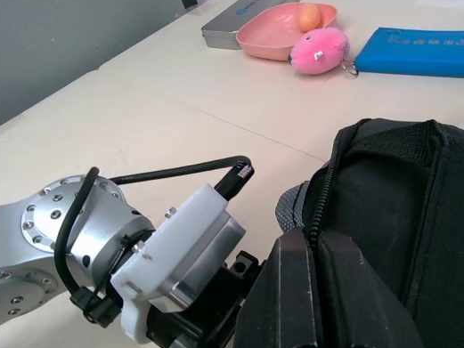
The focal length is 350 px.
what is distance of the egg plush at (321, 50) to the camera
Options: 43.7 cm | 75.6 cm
43.7 cm
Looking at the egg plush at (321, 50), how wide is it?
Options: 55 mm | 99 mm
55 mm
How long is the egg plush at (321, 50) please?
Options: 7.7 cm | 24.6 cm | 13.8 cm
7.7 cm
